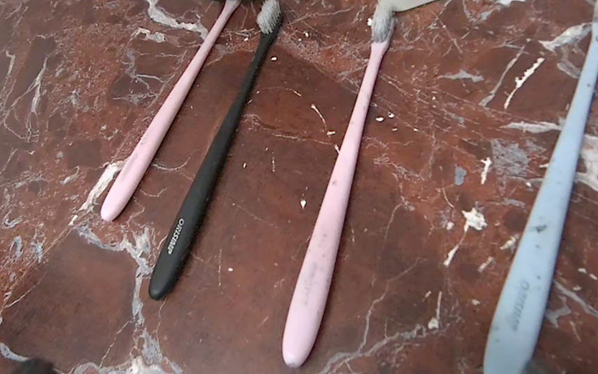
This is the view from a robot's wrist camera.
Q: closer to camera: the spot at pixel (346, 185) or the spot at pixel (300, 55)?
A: The spot at pixel (346, 185).
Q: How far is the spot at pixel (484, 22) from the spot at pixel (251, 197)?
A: 157 mm.
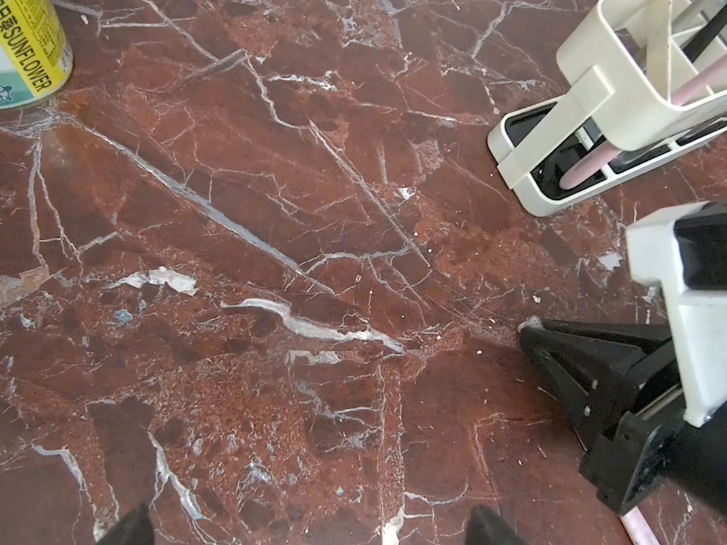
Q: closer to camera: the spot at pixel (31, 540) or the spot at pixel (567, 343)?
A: The spot at pixel (31, 540).
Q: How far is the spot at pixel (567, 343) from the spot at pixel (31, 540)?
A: 327 mm.
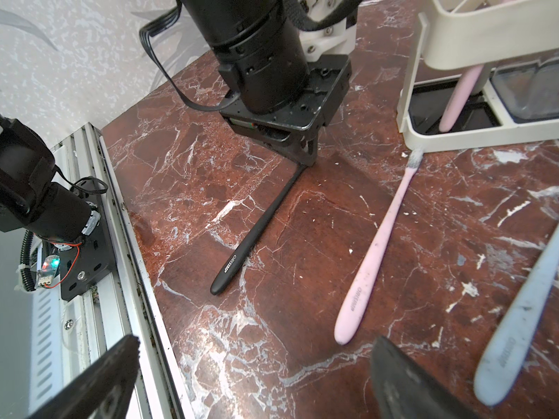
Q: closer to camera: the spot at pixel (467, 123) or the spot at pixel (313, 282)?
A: The spot at pixel (313, 282).
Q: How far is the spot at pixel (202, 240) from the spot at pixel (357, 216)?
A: 166 mm.
